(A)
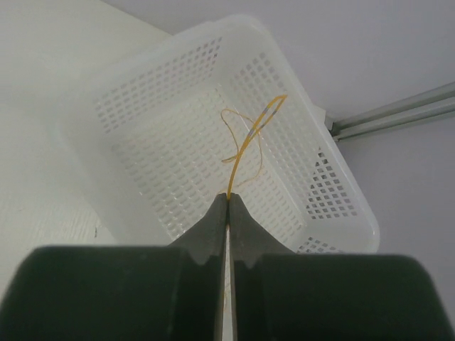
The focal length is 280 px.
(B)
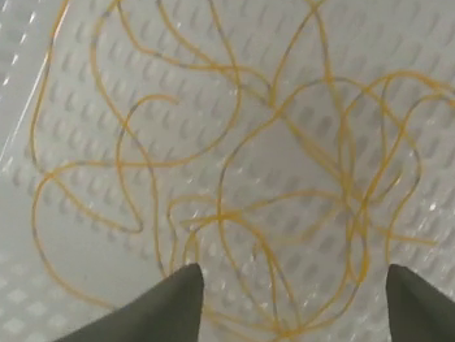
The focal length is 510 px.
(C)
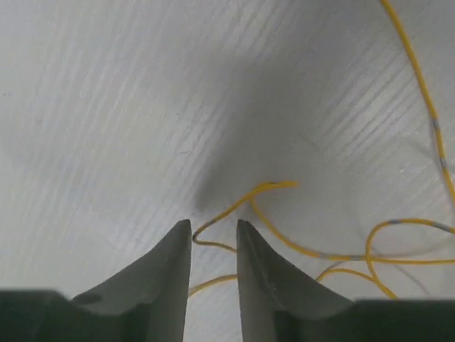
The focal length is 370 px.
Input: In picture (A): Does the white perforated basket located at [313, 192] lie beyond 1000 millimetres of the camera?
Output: No.
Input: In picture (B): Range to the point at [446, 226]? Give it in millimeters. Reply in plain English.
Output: The distance between the lens and the point at [446, 226] is 231 millimetres.
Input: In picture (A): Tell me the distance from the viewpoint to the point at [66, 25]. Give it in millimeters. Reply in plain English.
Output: The range from the camera to the point at [66, 25] is 374 millimetres.
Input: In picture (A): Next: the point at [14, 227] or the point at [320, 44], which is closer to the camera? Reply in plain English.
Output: Out of the point at [14, 227] and the point at [320, 44], closest to the camera is the point at [14, 227].
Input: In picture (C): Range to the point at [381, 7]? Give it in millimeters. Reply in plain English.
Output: The point at [381, 7] is at a depth of 117 millimetres.
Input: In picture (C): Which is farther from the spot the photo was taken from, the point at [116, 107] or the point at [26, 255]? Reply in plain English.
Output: From the camera's viewpoint, the farther of the point at [116, 107] and the point at [26, 255] is the point at [26, 255].
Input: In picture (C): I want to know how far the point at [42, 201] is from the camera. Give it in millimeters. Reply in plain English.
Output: The depth of the point at [42, 201] is 168 millimetres.
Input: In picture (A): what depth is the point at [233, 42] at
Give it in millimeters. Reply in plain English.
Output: Along the camera's viewing axis, the point at [233, 42] is 375 millimetres out.
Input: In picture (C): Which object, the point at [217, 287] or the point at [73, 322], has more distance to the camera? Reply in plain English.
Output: Of the point at [217, 287] and the point at [73, 322], the more distant from the viewpoint is the point at [217, 287].
